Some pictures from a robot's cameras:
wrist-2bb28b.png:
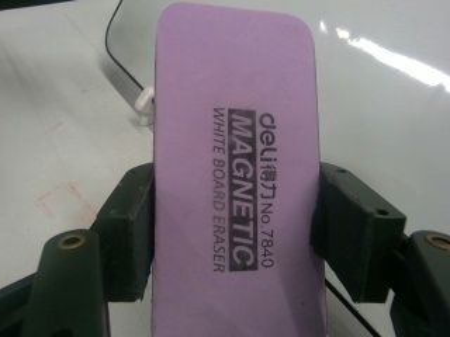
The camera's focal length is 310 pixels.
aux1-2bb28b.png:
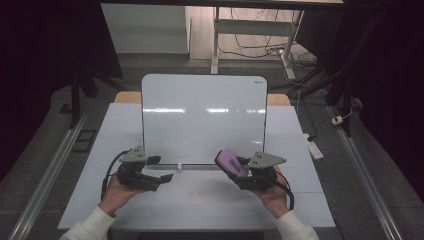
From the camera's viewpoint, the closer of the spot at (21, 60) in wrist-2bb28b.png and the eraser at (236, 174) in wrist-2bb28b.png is the eraser at (236, 174) in wrist-2bb28b.png.
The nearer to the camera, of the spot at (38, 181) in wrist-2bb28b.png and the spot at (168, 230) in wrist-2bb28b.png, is the spot at (168, 230) in wrist-2bb28b.png.
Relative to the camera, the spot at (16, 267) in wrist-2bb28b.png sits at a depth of 7.0 in.
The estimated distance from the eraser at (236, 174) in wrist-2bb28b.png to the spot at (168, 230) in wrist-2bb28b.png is 0.9 in.
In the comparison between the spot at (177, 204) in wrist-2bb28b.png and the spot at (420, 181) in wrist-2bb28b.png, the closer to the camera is the spot at (177, 204) in wrist-2bb28b.png.
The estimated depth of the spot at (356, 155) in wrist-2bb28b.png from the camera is 11.7 in.
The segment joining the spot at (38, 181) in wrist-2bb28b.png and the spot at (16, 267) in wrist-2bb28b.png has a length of 2.7 in.
